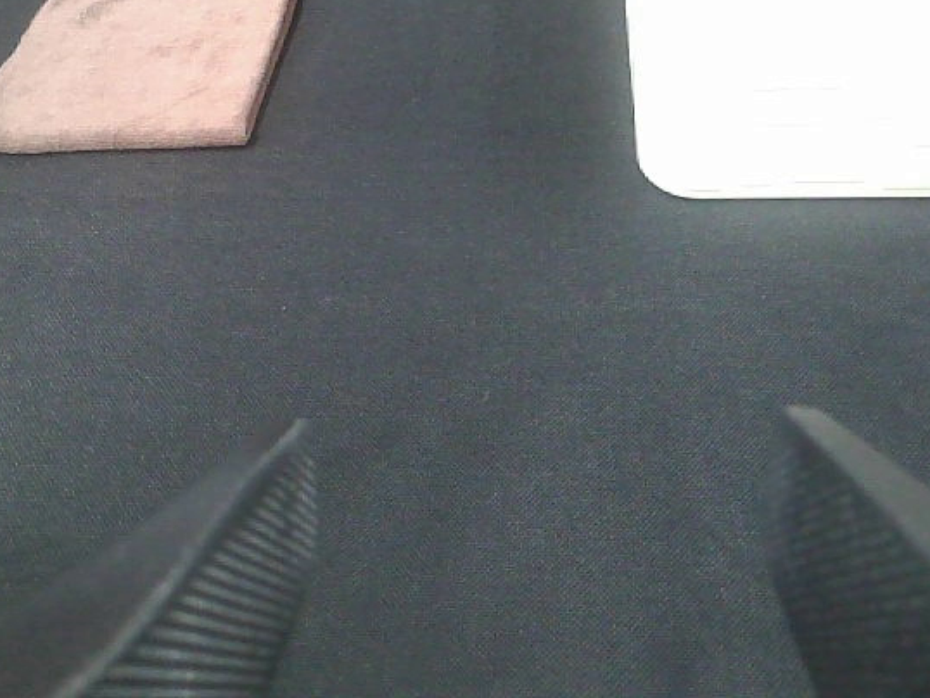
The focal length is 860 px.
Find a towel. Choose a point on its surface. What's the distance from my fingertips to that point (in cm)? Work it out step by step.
Where the fingertips would meet: pixel (534, 478), depth: about 12.0 cm
Towel: pixel (127, 63), depth: about 55.4 cm
Ahead = object depth - fingertip depth = 55.4 - 12.0 = 43.4 cm
Right of the fingertips: about -25.8 cm
Down from the fingertips: about -15.2 cm
Straight-line distance = sqrt(ahead^2 + right^2 + down^2) = sqrt(43.4^2 + (-25.8)^2 + (-15.2)^2) = 52.7 cm
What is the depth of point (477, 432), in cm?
38.6
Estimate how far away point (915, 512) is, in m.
0.088
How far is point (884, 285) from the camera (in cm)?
42.8
